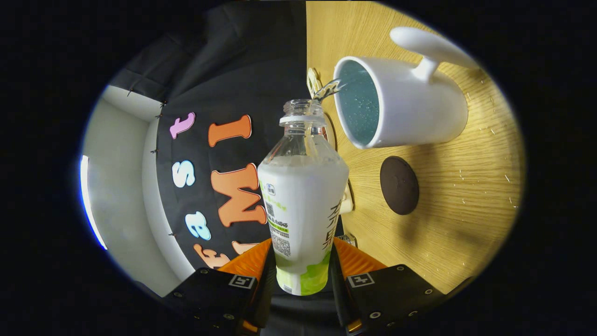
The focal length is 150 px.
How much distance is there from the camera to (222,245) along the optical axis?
737mm

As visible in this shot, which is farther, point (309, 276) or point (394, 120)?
point (309, 276)

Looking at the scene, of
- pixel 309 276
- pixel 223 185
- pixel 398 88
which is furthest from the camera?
pixel 223 185

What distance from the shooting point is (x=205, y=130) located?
2.562 ft

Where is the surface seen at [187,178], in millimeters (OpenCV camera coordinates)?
(-733, 32, 773)

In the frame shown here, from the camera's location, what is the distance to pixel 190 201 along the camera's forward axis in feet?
2.517

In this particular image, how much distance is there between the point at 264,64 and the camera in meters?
0.783

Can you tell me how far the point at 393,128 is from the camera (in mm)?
86

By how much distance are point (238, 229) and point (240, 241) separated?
0.296 feet

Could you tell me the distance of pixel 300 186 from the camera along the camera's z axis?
0.255 feet

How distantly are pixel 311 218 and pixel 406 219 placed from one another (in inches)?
7.61

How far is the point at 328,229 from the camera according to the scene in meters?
0.097

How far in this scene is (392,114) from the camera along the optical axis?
0.079 m

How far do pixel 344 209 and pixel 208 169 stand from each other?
2.479 ft

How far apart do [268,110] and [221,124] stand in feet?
0.999

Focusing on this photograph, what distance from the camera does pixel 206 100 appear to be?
0.806m

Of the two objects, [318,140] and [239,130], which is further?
[239,130]

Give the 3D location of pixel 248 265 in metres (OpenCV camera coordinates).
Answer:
(-0.039, 0.076, 0.087)

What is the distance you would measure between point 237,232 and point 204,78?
136.2cm

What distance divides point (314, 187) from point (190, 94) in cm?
140.9

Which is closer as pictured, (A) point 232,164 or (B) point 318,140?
(B) point 318,140

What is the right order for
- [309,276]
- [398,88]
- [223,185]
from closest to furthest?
[398,88]
[309,276]
[223,185]

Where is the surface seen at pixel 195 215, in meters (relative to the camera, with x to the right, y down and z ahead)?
(-0.675, 0.300, 0.762)
